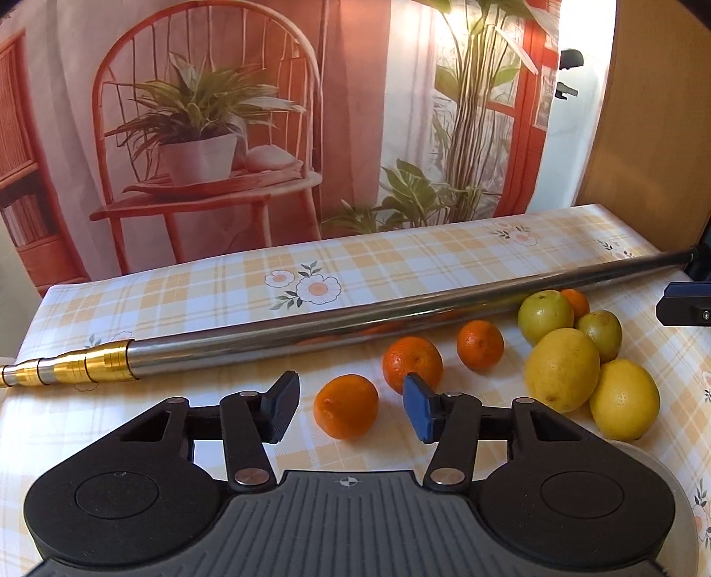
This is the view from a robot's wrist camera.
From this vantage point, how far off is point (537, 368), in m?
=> approx. 0.185 m
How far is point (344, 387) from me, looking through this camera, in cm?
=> approx. 18.0 cm
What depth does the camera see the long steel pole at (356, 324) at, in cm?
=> approx. 22.6 cm
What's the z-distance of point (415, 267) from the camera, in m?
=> approx. 0.318 m
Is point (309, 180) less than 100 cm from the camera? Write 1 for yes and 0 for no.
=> 1
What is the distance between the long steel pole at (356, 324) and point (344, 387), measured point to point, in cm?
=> approx. 5.6 cm
